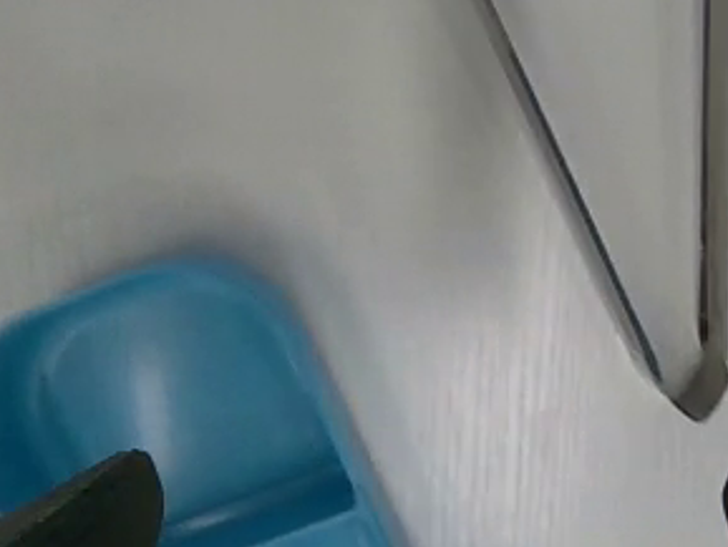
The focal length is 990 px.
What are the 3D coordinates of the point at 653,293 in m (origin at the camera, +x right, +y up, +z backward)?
(0.096, -0.007, -0.317)

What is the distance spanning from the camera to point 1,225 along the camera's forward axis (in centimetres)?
32.0

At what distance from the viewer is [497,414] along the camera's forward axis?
32.4cm

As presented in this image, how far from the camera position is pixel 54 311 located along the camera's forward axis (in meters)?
0.32

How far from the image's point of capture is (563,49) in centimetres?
30.7

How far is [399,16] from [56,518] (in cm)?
22.3

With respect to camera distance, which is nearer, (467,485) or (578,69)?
(578,69)

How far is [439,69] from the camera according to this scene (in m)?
0.31

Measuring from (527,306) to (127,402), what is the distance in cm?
13.4

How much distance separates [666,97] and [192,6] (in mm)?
148

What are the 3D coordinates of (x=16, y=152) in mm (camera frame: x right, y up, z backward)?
(-105, 36, -316)

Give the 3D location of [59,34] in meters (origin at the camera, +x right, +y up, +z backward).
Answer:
(-0.090, 0.071, -0.310)

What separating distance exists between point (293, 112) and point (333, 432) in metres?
0.10

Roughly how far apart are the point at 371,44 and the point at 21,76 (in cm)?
10.6

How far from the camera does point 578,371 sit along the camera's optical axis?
322mm

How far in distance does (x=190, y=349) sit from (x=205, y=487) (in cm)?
4.8

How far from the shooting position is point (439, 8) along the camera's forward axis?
1.004ft

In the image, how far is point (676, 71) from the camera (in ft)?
1.00

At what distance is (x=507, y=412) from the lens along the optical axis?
12.76 inches
